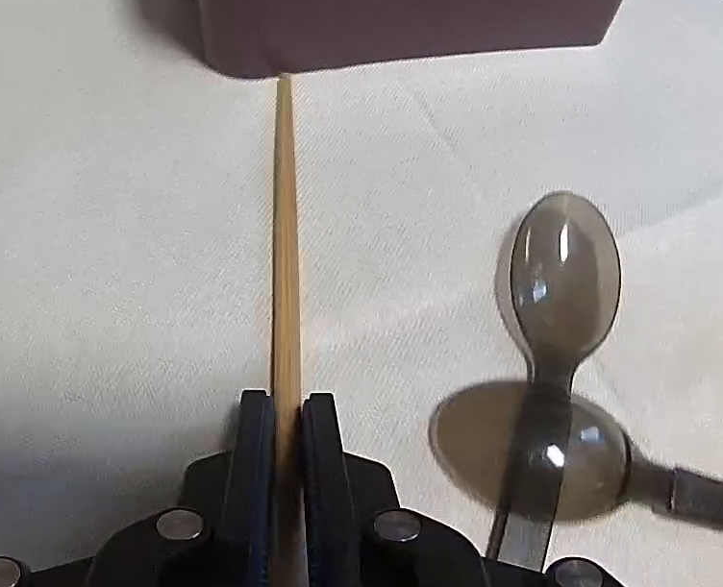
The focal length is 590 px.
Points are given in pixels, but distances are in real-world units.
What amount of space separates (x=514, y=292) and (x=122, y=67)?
0.147 m

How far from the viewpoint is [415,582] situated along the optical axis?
0.071 metres

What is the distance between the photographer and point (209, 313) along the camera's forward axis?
5.52 inches

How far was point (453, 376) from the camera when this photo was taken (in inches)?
5.58

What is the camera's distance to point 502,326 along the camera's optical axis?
0.496ft

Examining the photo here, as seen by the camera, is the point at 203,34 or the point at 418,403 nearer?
the point at 418,403

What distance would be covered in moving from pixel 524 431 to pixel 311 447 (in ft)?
0.181

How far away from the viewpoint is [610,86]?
0.708ft

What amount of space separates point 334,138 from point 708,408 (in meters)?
0.138

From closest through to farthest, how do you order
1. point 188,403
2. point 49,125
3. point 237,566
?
point 237,566 < point 188,403 < point 49,125

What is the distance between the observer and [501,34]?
0.676 ft

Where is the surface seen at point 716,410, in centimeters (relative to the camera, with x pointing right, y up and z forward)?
(10.4, -3.5, 14.7)

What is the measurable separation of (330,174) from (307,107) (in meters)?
0.030

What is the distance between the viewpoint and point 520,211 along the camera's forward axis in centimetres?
17.2

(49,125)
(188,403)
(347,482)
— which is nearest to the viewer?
(347,482)

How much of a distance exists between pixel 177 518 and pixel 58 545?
5.0cm

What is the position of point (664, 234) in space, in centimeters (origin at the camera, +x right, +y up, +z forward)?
(10.1, 1.8, 17.8)

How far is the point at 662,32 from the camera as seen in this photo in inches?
9.99

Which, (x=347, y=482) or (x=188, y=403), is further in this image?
(x=188, y=403)

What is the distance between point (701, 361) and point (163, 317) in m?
0.151

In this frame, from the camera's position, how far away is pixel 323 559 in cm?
7.9

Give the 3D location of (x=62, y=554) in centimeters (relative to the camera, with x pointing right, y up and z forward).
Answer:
(-6.1, -5.7, 10.5)

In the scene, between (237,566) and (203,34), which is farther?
(203,34)
